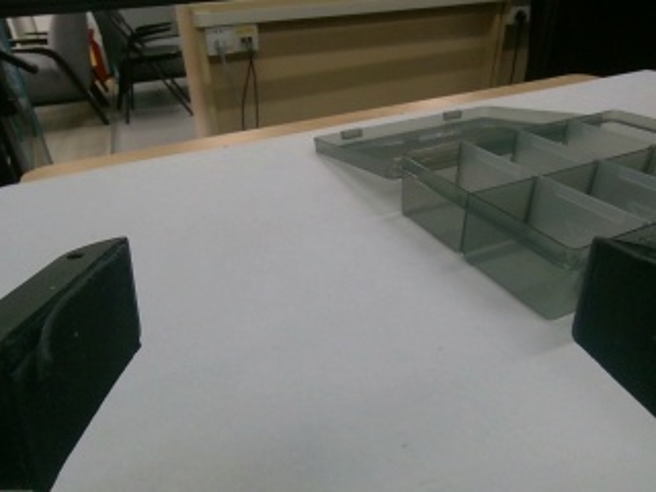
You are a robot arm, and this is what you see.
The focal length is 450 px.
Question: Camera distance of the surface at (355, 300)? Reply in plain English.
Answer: The range from the camera to the surface at (355, 300) is 9.1in.

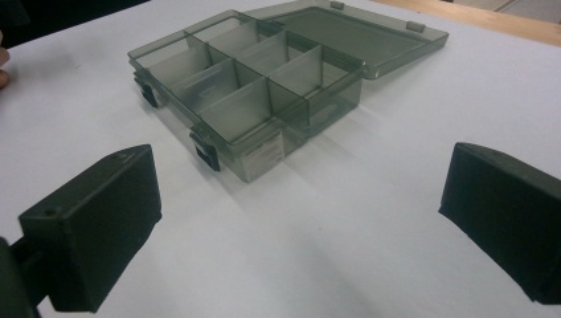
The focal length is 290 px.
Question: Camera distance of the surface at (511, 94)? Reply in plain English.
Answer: The range from the camera to the surface at (511, 94) is 9.5in.

